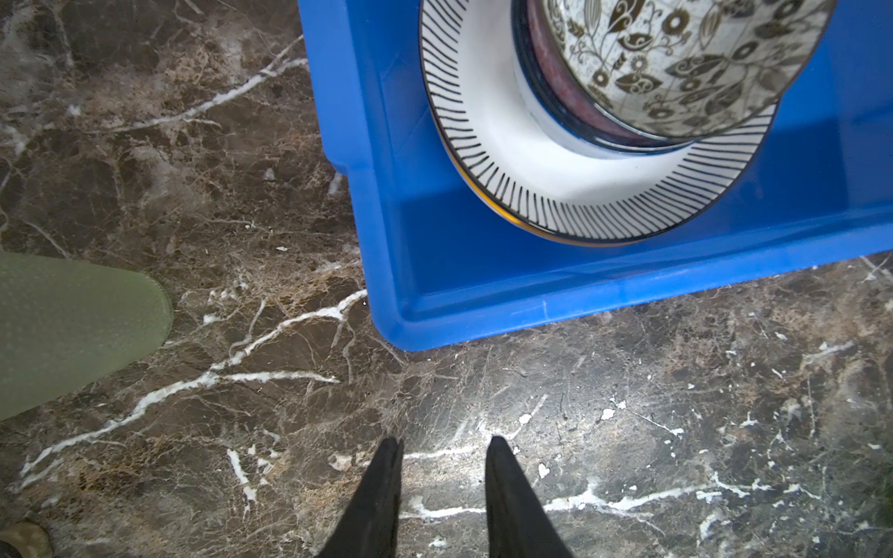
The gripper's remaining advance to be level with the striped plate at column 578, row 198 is 130mm.
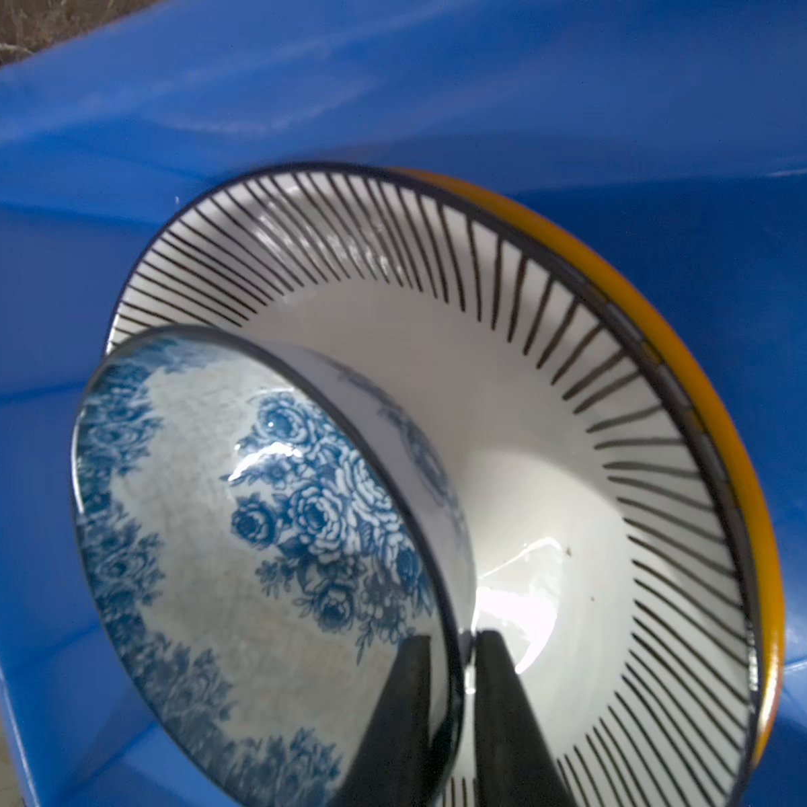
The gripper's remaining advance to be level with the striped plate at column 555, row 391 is 33mm.
